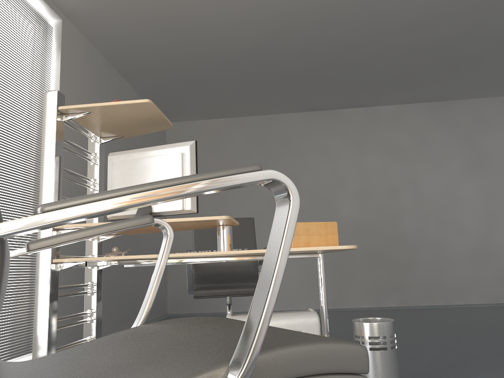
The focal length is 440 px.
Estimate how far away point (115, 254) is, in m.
2.455
